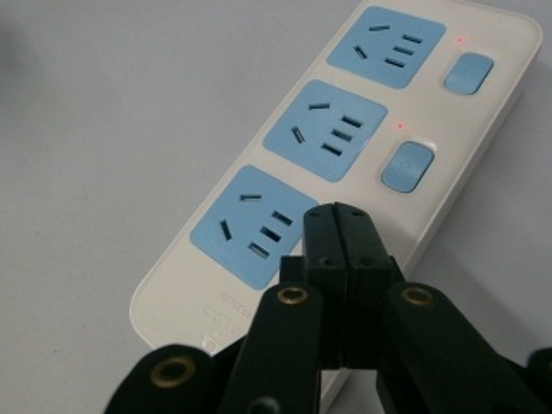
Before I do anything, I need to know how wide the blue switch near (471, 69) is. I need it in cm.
1.1

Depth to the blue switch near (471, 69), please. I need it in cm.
12.8

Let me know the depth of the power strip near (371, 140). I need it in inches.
5.0

